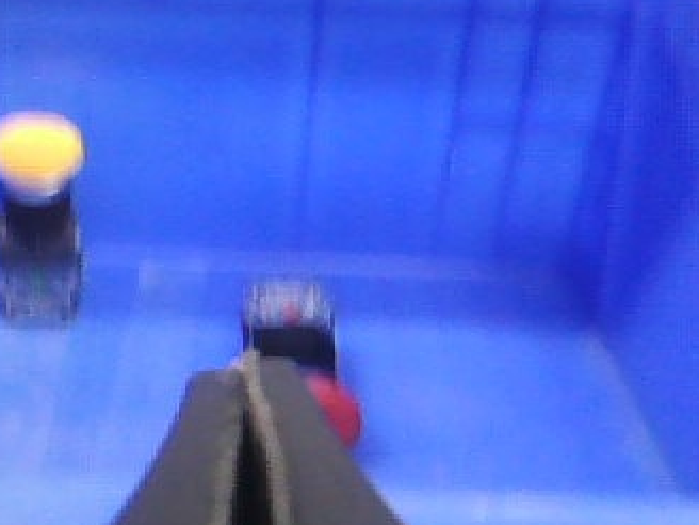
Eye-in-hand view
Estimate depth: the yellow button at <35, 156>. Reply in plain English.
Answer: Maybe 15.9 in.
How far from the camera would you say the point at <141, 387> is? Reply in plain English.
Answer: Estimated at 16.3 in.
Which has the lower depth value, the point at <416, 316> or the point at <99, 462>? Reply in plain English.
Answer: the point at <99, 462>
what is distance between the point at <141, 387> and the yellow button at <35, 156>
Reply in plain English.
Answer: Estimated: 4.0 in.
What is the depth value of the point at <657, 284>? Reply in plain English.
Answer: It's about 16.5 in away.
